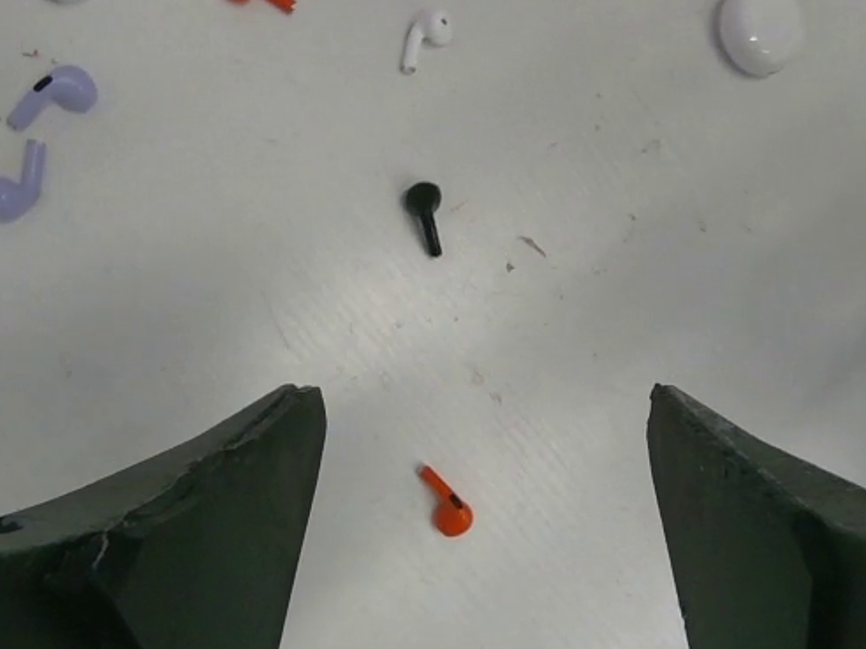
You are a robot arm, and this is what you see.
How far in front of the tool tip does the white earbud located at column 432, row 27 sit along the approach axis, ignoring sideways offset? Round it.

Approx. 21 centimeters.

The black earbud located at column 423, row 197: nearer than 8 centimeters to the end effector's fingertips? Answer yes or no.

No.

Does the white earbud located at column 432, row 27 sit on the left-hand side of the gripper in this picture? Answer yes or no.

Yes.

